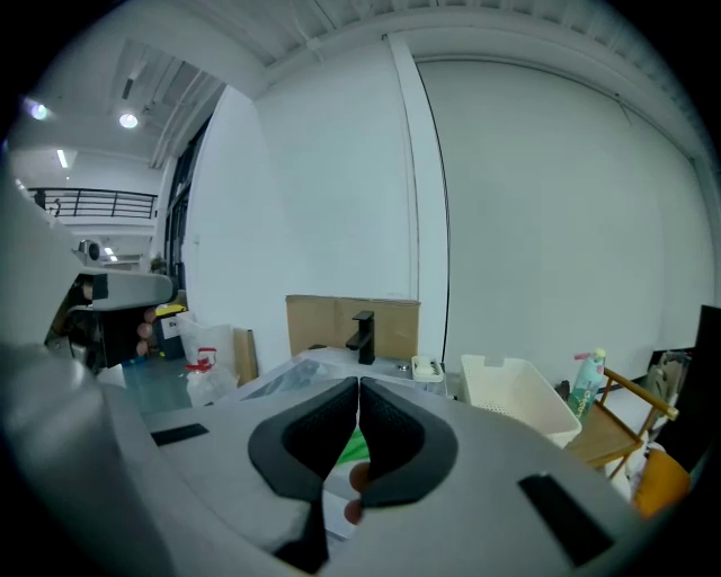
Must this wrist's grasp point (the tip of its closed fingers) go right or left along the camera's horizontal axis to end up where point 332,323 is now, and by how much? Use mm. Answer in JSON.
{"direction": "left", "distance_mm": 109}

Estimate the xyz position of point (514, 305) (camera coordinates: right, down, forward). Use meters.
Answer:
(0.679, 0.064, 0.600)

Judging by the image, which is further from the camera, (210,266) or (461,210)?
(210,266)

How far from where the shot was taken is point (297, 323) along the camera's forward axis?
0.763m

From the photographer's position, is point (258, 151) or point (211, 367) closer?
point (211, 367)

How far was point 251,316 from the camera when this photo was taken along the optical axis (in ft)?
3.036

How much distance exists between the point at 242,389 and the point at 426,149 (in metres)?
0.967

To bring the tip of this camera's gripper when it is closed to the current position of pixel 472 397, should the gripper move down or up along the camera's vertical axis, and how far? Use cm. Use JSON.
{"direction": "down", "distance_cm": 19.7}

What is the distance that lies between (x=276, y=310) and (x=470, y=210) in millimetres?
1060

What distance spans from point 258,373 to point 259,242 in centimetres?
83.7

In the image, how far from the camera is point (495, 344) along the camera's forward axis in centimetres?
63.9

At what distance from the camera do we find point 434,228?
1.695 feet

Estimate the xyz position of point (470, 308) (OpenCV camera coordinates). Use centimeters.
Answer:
(48.4, 7.4, 67.3)

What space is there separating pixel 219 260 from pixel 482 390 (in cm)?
171.5

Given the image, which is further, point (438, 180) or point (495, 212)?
point (495, 212)

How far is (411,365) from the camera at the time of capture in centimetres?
49.5

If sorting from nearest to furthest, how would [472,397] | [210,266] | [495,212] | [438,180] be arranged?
1. [472,397]
2. [438,180]
3. [495,212]
4. [210,266]

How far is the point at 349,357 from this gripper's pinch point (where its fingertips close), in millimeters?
515

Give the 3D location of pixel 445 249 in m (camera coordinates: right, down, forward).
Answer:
(0.275, -0.137, 0.510)

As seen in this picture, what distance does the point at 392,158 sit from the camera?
0.570 meters

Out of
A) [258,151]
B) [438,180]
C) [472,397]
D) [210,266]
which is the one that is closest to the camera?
[472,397]

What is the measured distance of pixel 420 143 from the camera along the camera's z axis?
49.4 cm

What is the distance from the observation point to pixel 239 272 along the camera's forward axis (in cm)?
94.5

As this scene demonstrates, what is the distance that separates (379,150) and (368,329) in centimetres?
71.2

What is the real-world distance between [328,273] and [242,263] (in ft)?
2.123

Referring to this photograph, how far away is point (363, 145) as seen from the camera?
0.605m

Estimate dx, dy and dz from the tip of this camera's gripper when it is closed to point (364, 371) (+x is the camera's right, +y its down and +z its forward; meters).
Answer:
(0.017, 0.192, 0.385)
